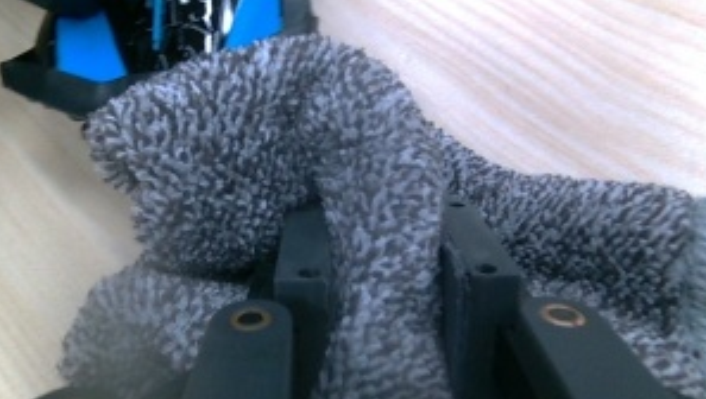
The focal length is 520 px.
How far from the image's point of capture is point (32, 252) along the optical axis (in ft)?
0.404

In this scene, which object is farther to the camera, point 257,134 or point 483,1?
point 483,1

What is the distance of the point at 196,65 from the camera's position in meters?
0.082

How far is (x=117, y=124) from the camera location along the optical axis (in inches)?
3.07

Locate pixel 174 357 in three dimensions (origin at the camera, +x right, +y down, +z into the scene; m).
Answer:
(-0.027, 0.024, 0.077)

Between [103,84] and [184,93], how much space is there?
0.036 m

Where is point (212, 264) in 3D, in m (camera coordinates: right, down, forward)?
(-0.024, 0.011, 0.086)

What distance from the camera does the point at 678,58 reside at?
149 mm

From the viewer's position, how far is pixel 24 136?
139mm

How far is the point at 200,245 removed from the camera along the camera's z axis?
0.276 feet

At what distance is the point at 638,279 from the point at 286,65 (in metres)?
0.065

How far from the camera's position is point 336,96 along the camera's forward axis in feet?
0.265

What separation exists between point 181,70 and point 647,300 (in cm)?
8.2

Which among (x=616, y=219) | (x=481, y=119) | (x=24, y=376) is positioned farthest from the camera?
(x=481, y=119)

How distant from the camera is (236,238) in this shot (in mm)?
85

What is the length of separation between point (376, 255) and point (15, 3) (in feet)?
0.518

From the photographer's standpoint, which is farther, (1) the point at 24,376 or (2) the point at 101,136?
(1) the point at 24,376

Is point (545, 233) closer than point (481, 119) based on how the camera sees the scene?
Yes

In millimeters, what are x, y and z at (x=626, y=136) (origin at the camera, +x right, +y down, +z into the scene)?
(71, -16, 137)

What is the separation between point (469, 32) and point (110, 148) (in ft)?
0.367

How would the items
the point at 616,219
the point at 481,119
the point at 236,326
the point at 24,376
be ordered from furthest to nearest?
1. the point at 481,119
2. the point at 24,376
3. the point at 616,219
4. the point at 236,326

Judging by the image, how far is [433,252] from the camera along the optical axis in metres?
0.077

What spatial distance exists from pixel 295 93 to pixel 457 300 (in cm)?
4.0
